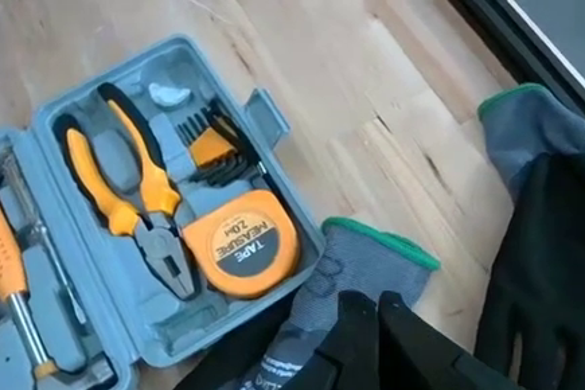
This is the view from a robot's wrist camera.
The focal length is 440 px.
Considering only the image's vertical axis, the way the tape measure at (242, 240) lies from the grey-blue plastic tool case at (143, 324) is up.
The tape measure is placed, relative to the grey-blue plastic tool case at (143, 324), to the right in this shot.
